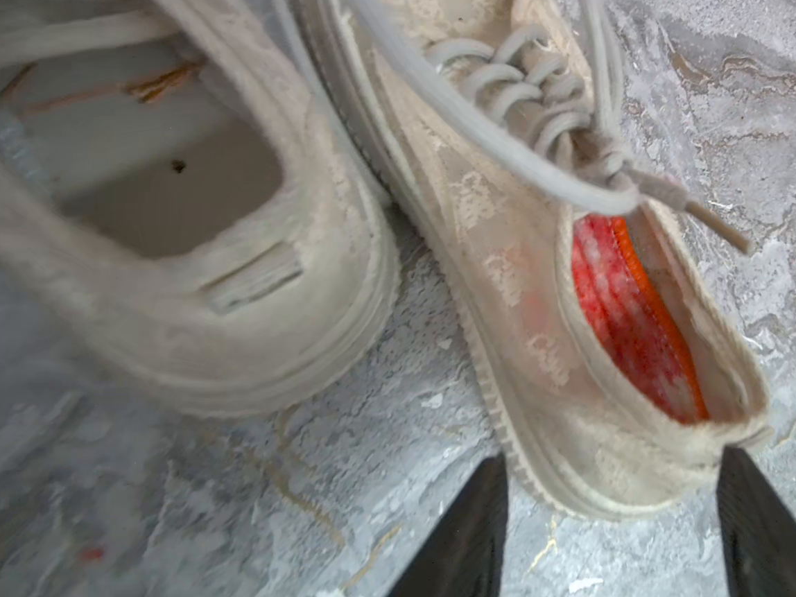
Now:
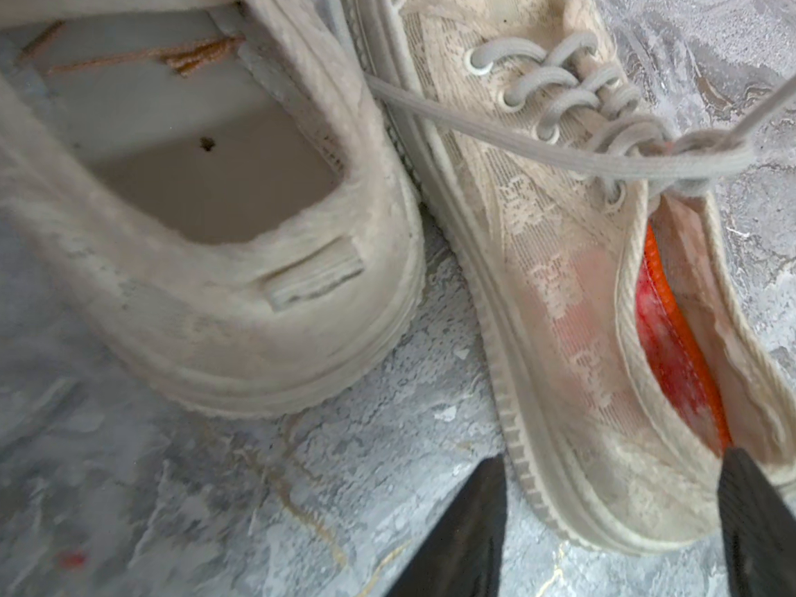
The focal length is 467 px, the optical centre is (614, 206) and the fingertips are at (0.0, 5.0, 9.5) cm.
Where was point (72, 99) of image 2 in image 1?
[48, 136]
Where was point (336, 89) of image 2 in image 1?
[276, 104]
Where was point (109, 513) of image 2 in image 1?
[122, 511]
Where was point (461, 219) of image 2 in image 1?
[424, 216]
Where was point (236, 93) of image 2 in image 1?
[201, 115]
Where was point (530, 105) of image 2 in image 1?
[478, 102]
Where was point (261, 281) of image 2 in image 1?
[204, 289]
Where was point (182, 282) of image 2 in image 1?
[136, 296]
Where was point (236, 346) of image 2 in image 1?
[208, 351]
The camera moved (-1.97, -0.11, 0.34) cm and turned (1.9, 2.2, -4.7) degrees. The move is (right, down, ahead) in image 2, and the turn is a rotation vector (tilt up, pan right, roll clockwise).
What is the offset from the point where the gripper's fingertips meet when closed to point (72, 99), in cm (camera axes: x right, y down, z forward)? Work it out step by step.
Same point in image 1: (48, 136)
Lens distortion: small
Corrected for the turn = (48, 136) rotated by (-1.9, -2.2, 4.7) degrees = (13, 100)
Disparity in x = 13 − 72 = -59 px
Pixels from centre = 13 − 614 = -601 px
Depth = (focal length × move right − pixels from centre × move ahead) / disparity = (467 × (-1.97) − (-601) × 0.34) / (-59) = (-919.99 − (-204.34)) / (-59) = -715.65 / (-59) = 12.1 cm
Right of the camera ≈ -14.1 cm
Down from the camera ≈ -2.6 cm
From the fingertips = (right, down, depth) − fingertips = (-14.1, -2.6, 12.1) − (0.0, 5.0, 9.5) = (-14.1, -7.6, 2.6) cm
Between the fingers? no
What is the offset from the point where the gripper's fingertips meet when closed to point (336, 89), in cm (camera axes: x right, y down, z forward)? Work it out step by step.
Same point in image 1: (276, 104)
Lens distortion: small
Corrected for the turn = (276, 104) rotated by (-1.9, -2.2, 4.7) degrees = (260, 89)
Disparity in x = 260 − 336 = -76 px
Pixels from centre = 260 − 614 = -354 px
Depth = (focal length × move right − pixels from centre × move ahead) / disparity = (467 × (-1.97) − (-354) × 0.34) / (-76) = (-919.99 − (-120.36)) / (-76) = -799.63 / (-76) = 10.5 cm
Right of the camera = (x − centre x) × depth / focal length = (336 − 614) × 10.5 / 467 = -6.3 cm
Down from the camera = (y − centre y) × depth / focal length = (89 − 206) × 10.5 / 467 = -2.6 cm
From the fingertips = (right, down, depth) − fingertips = (-6.3, -2.6, 10.5) − (0.0, 5.0, 9.5) = (-6.3, -7.6, 1.0) cm
Between the fingers? no
